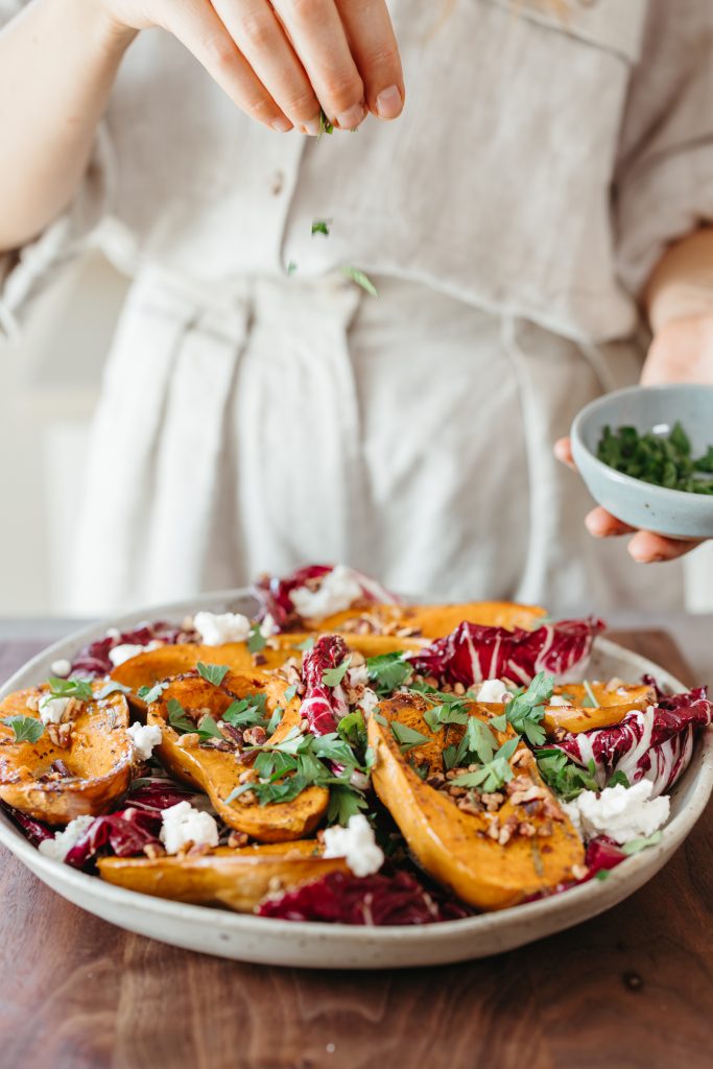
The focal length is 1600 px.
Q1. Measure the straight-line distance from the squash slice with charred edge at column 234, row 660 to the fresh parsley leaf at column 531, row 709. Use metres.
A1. Just about 0.161 m.

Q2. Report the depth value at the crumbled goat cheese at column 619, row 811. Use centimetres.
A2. I'd estimate 69.4 cm.

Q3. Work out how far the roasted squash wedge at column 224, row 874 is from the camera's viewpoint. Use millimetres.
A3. 655 mm or so.

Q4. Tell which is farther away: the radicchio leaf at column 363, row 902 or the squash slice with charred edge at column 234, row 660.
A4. The squash slice with charred edge is further away.

